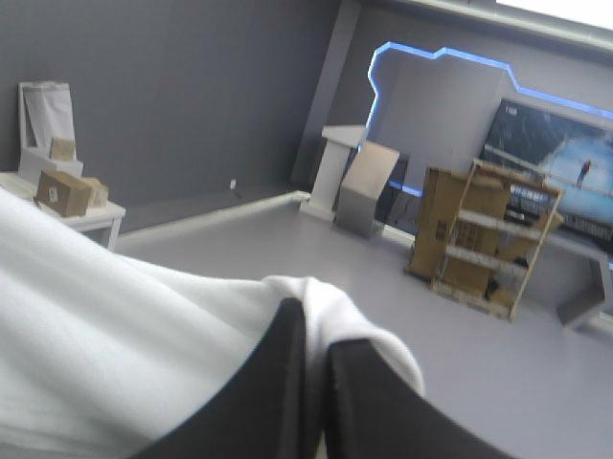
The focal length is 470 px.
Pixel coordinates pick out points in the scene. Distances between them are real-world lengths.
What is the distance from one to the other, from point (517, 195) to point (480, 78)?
1.75 m

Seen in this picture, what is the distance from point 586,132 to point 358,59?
2518 mm

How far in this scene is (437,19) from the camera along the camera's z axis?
5.16 metres

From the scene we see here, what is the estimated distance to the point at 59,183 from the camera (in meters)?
2.09

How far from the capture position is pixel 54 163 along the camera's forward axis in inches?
92.97

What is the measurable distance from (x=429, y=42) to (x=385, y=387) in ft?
18.42

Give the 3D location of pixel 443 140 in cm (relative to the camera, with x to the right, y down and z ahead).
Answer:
(150.8, -73.4, 516.3)

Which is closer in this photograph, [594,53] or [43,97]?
[43,97]

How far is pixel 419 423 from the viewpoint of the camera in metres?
0.07

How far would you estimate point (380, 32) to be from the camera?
544.4 centimetres

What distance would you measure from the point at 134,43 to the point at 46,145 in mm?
887

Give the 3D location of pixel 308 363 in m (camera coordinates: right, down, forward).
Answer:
(0.001, 0.033, 0.101)

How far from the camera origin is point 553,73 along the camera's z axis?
4645 mm

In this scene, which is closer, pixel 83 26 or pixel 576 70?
pixel 83 26

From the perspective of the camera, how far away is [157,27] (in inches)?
121.82

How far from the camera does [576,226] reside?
4.63m

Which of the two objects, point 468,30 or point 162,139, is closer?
point 162,139
